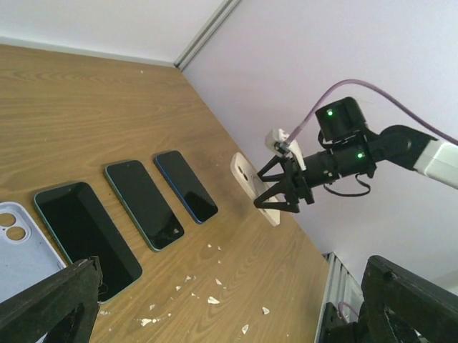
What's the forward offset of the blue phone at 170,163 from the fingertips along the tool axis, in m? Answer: Something like 0.403 meters.
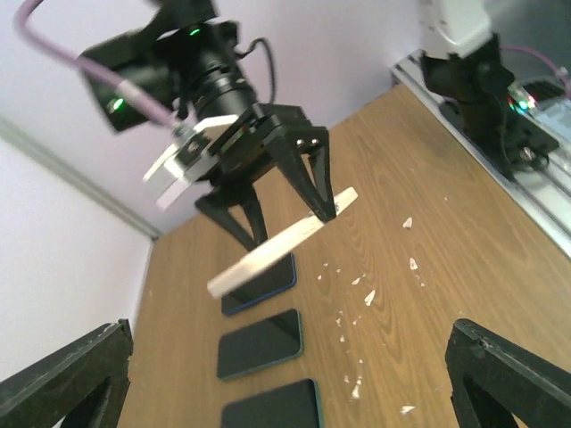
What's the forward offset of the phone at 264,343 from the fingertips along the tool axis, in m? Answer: Something like 0.301 meters.
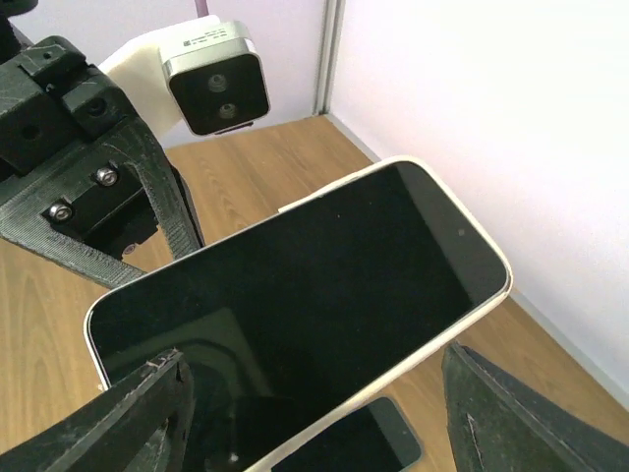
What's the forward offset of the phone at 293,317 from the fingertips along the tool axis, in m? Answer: Something like 0.035 meters.
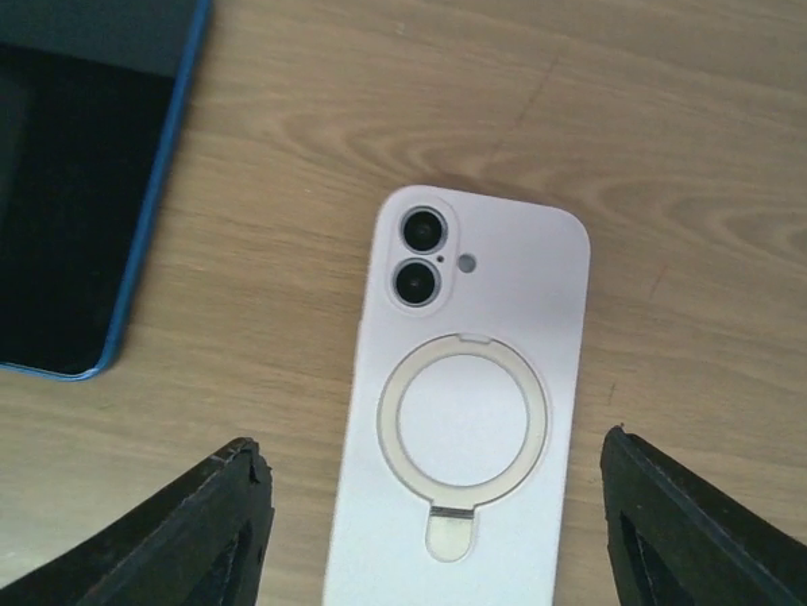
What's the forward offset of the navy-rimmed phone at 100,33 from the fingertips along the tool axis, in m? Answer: Something like 0.126 meters.
